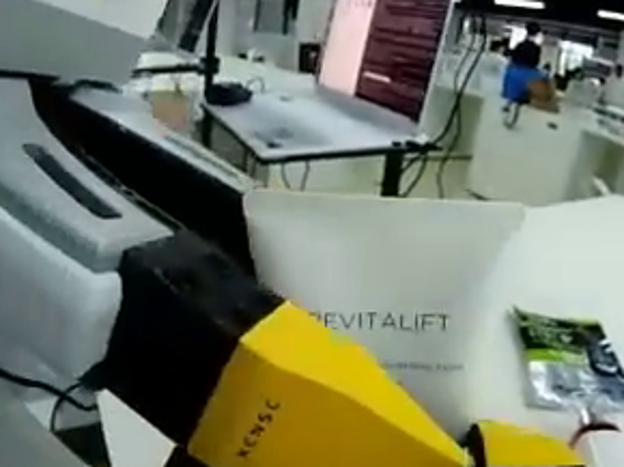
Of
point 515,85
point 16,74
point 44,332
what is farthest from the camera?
point 515,85

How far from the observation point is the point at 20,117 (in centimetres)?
8.1

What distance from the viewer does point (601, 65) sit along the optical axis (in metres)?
4.447

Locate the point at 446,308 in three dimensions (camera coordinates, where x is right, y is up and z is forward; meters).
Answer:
(0.029, -0.016, 0.094)

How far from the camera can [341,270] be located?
0.313 feet

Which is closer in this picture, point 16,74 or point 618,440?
point 16,74

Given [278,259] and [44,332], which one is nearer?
[44,332]

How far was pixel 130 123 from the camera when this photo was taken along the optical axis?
120 millimetres

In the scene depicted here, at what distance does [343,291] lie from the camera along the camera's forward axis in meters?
0.096

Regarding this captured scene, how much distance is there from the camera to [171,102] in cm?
167.0

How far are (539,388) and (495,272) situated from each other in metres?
0.338

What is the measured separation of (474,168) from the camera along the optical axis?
3.143 meters

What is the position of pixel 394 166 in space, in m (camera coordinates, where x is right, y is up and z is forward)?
(0.158, 0.128, 0.855)

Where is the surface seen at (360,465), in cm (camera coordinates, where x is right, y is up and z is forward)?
(0.7, -3.9, 6.8)

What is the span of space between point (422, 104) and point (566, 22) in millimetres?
5443

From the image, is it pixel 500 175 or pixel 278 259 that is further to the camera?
pixel 500 175

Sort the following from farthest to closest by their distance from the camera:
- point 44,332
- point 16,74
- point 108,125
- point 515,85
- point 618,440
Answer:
1. point 515,85
2. point 618,440
3. point 108,125
4. point 16,74
5. point 44,332

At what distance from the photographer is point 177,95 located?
167.7cm

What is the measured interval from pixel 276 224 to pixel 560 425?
34.9 centimetres

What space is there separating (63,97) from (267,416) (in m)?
0.097

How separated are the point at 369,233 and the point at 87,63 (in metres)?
0.089

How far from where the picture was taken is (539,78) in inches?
106.00

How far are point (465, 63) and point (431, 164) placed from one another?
3.113 ft
